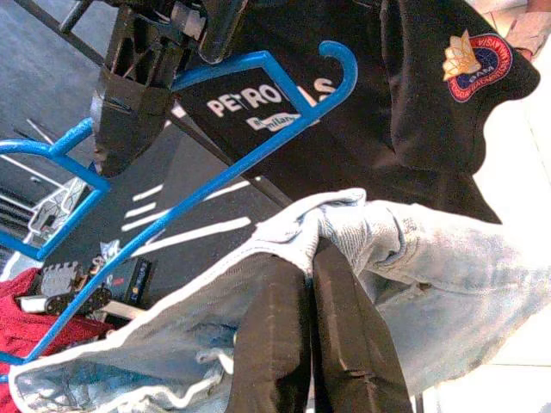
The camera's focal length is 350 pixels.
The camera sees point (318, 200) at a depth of 11 centimetres.
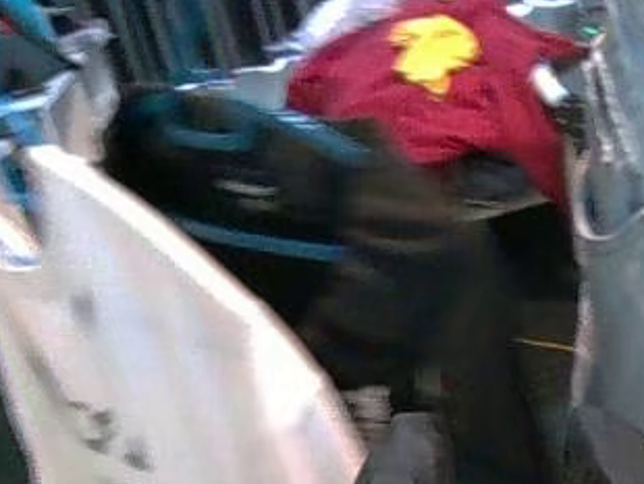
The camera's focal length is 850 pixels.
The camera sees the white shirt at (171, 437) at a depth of 43 centimetres.
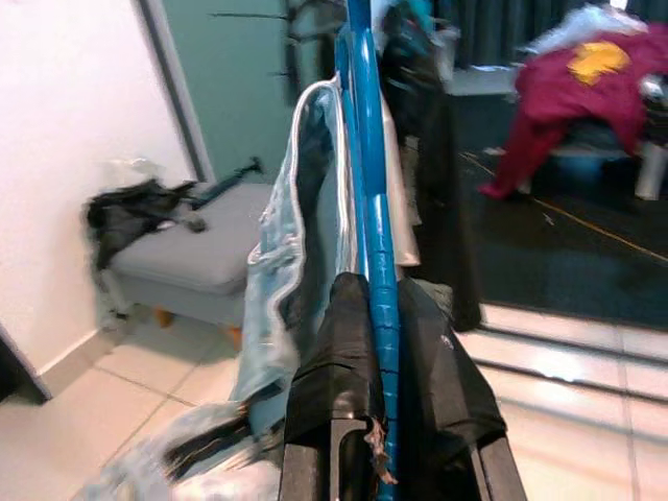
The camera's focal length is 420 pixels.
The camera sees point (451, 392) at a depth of 6 centimetres.
